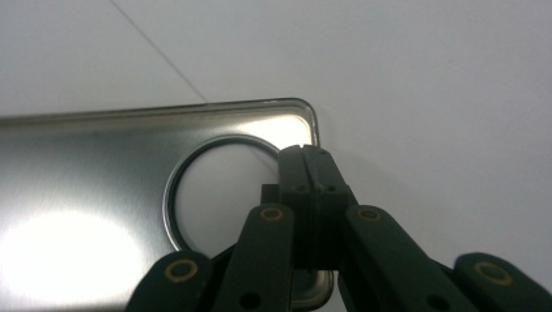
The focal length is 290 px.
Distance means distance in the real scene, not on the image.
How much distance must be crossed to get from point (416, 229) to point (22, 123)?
17.4 centimetres

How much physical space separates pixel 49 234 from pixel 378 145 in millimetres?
140

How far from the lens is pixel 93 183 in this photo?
0.119 meters

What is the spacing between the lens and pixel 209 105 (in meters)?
0.126

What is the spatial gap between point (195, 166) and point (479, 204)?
117 mm

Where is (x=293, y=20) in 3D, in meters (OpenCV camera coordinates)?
(0.008, -0.065, 0.135)

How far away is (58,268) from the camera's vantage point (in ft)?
0.365

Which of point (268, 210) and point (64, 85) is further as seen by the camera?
point (64, 85)

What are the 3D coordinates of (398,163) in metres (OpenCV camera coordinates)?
(0.051, 0.003, 0.118)

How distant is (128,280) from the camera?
110 mm

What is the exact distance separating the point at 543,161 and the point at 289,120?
0.352 ft

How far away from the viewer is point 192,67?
0.130 m

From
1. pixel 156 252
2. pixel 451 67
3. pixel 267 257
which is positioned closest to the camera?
pixel 267 257

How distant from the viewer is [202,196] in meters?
0.117

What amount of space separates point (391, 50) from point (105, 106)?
0.434 feet

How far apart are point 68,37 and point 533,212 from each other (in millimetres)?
218

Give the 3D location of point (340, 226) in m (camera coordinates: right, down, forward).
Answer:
(0.017, 0.018, 0.073)

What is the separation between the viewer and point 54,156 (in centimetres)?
12.1

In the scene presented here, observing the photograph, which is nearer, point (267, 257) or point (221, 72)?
point (267, 257)

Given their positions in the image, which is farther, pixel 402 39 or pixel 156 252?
pixel 402 39

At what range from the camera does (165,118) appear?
0.124 metres

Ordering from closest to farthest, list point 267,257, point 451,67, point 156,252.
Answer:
point 267,257 < point 156,252 < point 451,67

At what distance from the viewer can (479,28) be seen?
0.132 meters
